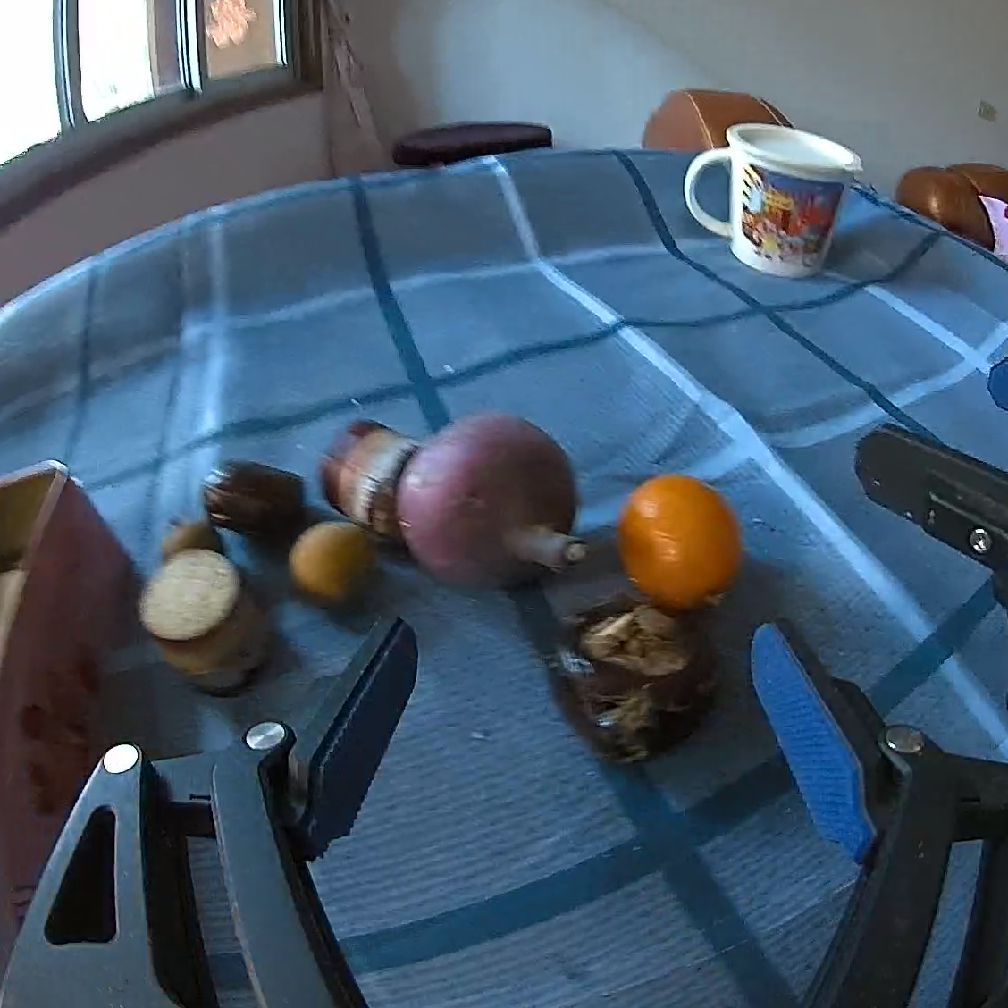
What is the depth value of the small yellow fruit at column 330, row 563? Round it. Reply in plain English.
The distance between the lens and the small yellow fruit at column 330, row 563 is 15 cm.
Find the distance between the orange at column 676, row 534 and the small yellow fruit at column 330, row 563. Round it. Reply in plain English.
The Euclidean distance from the orange at column 676, row 534 to the small yellow fruit at column 330, row 563 measures 10 cm.
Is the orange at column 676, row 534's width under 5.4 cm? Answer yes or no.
yes
